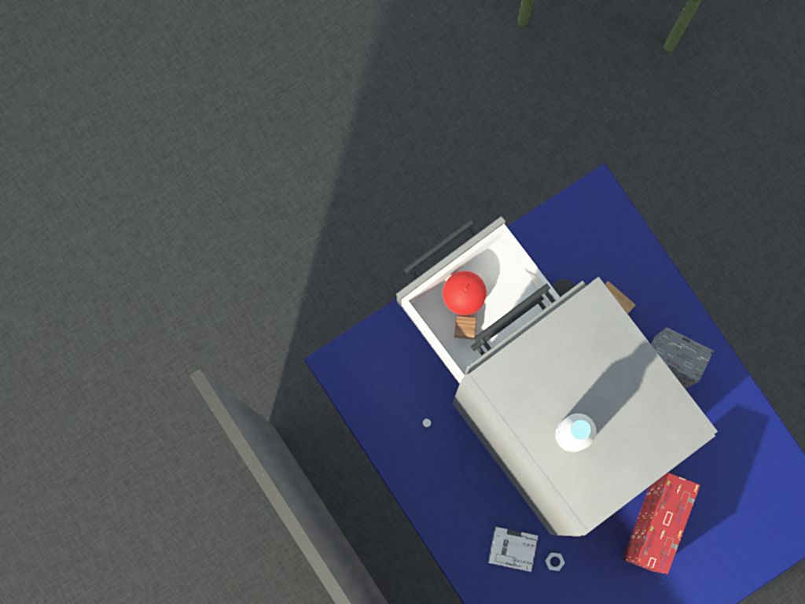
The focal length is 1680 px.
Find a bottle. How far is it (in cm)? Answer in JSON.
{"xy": [575, 432], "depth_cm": 258.2}
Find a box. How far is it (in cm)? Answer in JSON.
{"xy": [681, 355], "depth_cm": 310.8}
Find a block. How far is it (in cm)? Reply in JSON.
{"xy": [464, 327], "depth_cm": 308.6}
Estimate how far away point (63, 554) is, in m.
4.134
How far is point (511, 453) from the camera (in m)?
2.806
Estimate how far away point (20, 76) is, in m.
4.296
